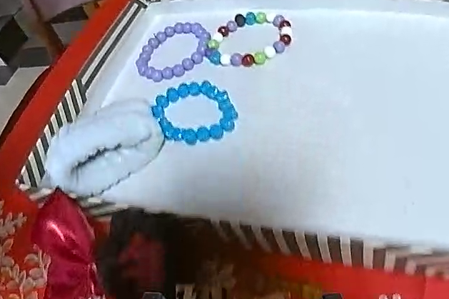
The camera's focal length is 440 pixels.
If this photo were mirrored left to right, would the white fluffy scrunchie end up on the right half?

Yes

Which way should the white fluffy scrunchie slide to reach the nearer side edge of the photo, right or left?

Left

